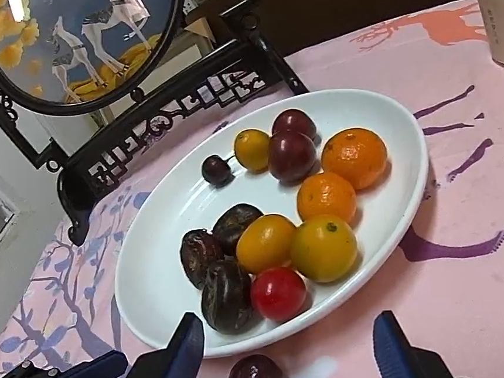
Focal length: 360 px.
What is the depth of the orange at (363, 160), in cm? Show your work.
Real span ≈ 4.2 cm
Edge pixels: (329, 139), (383, 173)
Span in the image = √((383 − 329)² + (173 − 139)²) = 64 px
Depth = focal length × real span / span in the image = 360 × 4.2 / 64 = 23.6 cm
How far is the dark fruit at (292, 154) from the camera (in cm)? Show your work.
Real span ≈ 4.0 cm
Edge pixels: (292, 130), (292, 183)
Span in the image = 183 − 130 = 53 px
Depth = focal length × real span / span in the image = 360 × 4.0 / 53 = 27.2 cm
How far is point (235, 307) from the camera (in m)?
0.189
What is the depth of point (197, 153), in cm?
35.1
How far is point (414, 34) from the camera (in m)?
0.401
